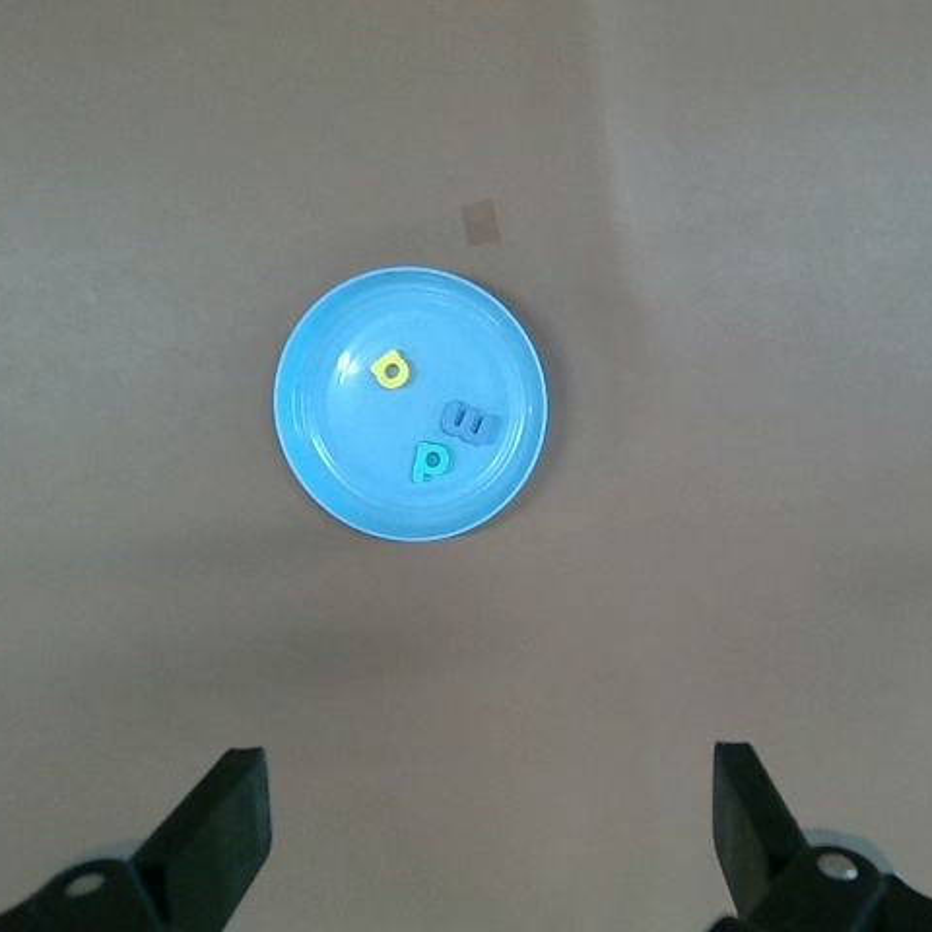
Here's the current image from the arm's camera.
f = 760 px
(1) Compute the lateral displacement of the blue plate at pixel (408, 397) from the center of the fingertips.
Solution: Left: 9.0 cm.
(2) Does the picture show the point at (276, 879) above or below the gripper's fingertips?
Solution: Below.
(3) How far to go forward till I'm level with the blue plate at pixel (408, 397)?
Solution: 40.6 cm.
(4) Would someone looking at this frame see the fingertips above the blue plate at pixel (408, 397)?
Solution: No.
